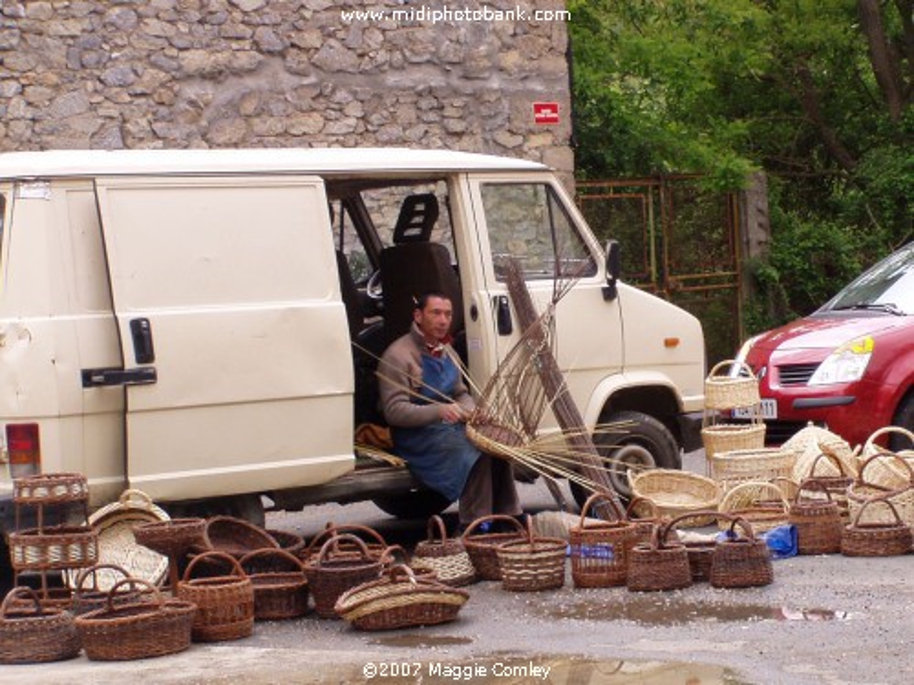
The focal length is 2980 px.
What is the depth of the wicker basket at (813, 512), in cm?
1532.1
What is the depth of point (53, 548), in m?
13.16
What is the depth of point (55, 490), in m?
13.29
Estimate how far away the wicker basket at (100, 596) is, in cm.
1309.1
